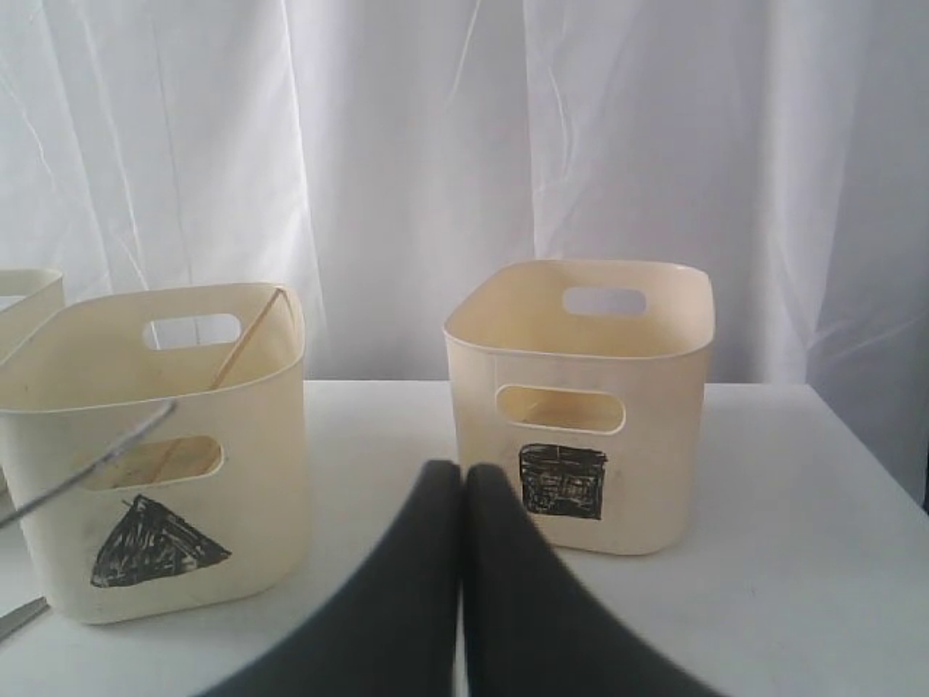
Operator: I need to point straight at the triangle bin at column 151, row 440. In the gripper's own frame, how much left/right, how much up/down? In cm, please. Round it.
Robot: It's 16 centimetres left and 12 centimetres down in the gripper's frame.
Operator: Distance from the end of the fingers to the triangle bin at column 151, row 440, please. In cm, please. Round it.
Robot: 32 centimetres in a straight line.
